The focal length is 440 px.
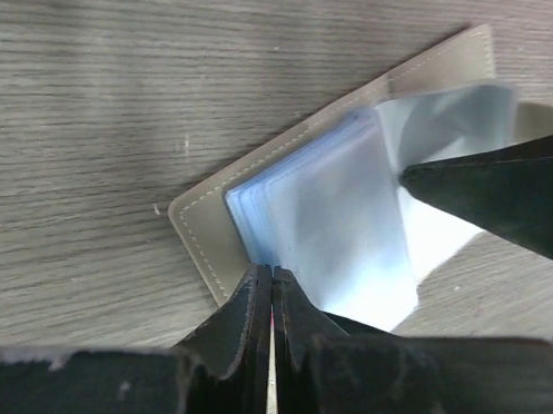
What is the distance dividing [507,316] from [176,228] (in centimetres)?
23.6

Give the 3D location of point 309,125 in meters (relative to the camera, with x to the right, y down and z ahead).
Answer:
(0.012, -0.030, 0.163)

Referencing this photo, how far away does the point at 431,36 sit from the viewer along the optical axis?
0.601ft

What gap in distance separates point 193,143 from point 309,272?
0.06 meters

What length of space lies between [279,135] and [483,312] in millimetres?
186

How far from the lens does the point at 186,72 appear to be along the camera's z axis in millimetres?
136

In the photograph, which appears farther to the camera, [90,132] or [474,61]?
[474,61]

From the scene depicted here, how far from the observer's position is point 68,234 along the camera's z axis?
0.13 meters

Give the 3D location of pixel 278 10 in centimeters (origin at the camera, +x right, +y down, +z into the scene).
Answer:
(0.1, -6.5, 14.6)

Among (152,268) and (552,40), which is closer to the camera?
(152,268)

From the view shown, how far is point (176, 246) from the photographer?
14.8 cm

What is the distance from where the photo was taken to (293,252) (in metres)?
0.15

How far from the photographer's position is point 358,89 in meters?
0.17

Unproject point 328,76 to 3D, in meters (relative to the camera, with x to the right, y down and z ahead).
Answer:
(0.019, -0.048, 0.163)

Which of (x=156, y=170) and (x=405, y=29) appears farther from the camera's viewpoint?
(x=405, y=29)

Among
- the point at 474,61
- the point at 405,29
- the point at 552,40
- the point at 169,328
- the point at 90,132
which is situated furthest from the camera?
the point at 552,40

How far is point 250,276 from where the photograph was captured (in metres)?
0.13

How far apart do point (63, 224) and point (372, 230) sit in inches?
4.38

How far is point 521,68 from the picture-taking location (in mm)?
219

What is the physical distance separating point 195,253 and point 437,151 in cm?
10.8

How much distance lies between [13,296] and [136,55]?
79mm

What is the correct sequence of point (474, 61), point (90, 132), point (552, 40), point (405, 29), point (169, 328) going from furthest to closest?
point (552, 40)
point (474, 61)
point (405, 29)
point (169, 328)
point (90, 132)

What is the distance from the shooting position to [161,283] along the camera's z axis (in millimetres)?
149
